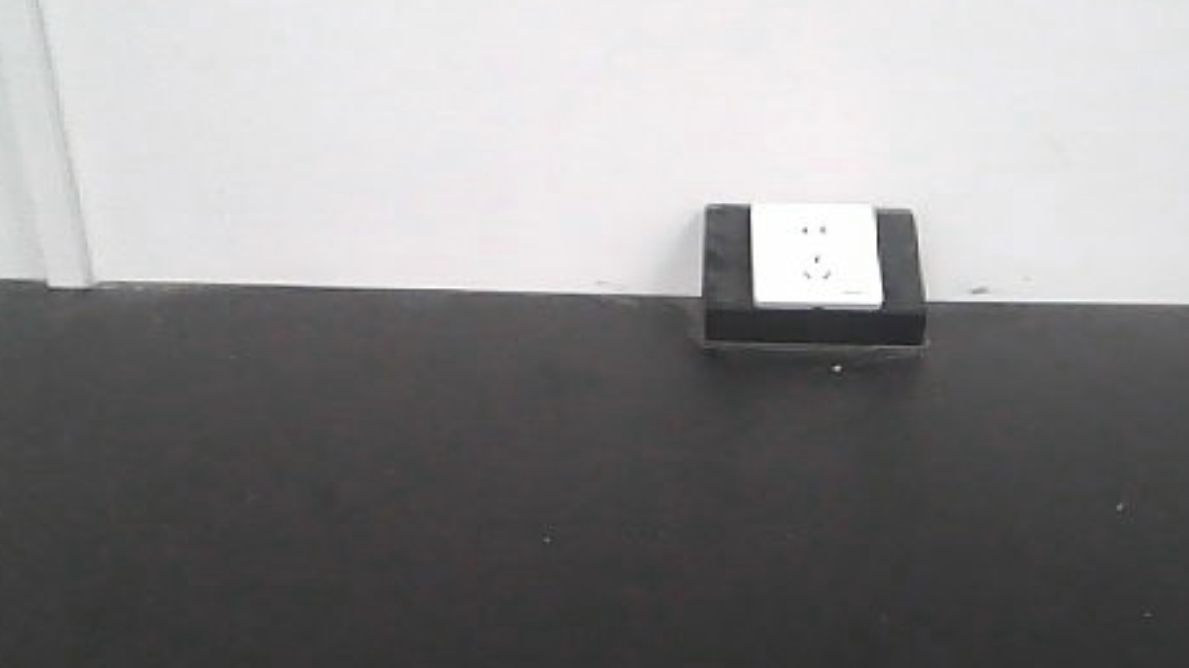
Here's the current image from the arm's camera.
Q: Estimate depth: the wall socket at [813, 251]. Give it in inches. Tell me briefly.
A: The camera sees the wall socket at [813, 251] at a depth of 33.2 inches.
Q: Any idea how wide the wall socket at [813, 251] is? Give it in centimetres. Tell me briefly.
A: The breadth of the wall socket at [813, 251] is about 8.3 centimetres.
